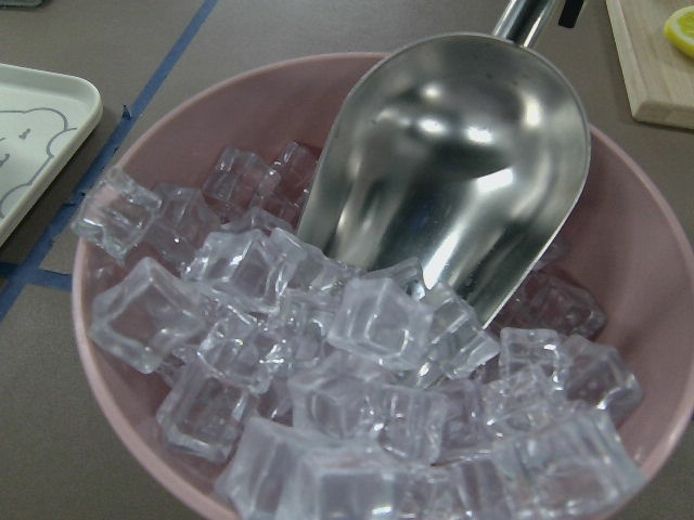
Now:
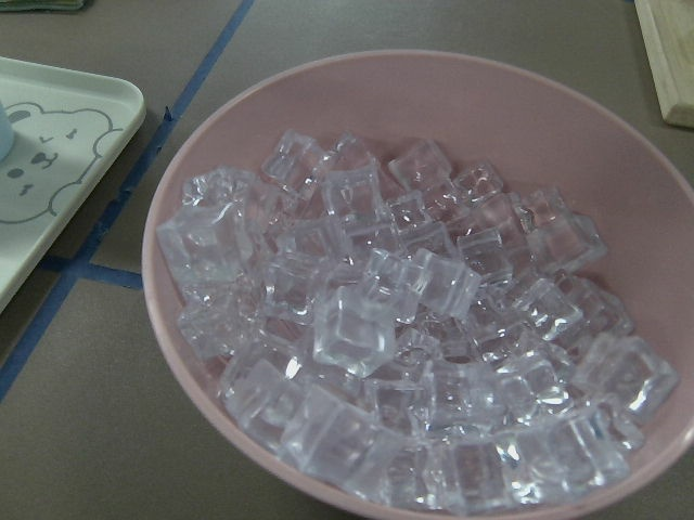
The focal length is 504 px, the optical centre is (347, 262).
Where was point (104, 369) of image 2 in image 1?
[50, 380]
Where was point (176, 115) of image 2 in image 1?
[135, 114]
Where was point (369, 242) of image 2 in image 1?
moved
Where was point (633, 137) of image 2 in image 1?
[593, 133]
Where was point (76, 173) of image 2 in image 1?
[28, 174]
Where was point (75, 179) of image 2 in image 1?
[26, 180]
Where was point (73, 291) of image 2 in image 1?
[20, 298]
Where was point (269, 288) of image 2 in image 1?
moved
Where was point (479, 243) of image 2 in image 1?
moved
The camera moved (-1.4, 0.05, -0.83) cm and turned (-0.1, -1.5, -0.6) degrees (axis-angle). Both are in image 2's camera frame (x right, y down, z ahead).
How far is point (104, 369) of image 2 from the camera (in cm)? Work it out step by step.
Same point in image 1: (50, 380)
Lens distortion: small
Without the rotation = (50, 380) rotated by (0.1, 1.5, 0.6) degrees = (66, 374)
Shift in x = 66 - 104 = -38 px
Pixels from centre = 66 - 347 = -281 px
Depth = (focal length · move right - pixels from centre · move ahead) / shift = (504 · (-1.4) - (-281) · (-0.83)) / (-38) = (-705.6 - 233.23) / (-38) = -938.83 / (-38) = 24.7 cm
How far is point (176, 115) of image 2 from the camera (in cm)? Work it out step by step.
Same point in image 1: (135, 114)
Lens distortion: small
Without the rotation = (135, 114) rotated by (0.1, 1.5, 0.6) degrees = (152, 112)
Shift in x = 152 - 176 = -24 px
Pixels from centre = 152 - 347 = -195 px
Depth = (focal length · move right - pixels from centre · move ahead) / shift = (504 · (-1.4) - (-195) · (-0.83)) / (-24) = (-705.6 - 161.85) / (-24) = -867.45 / (-24) = 36.1 cm
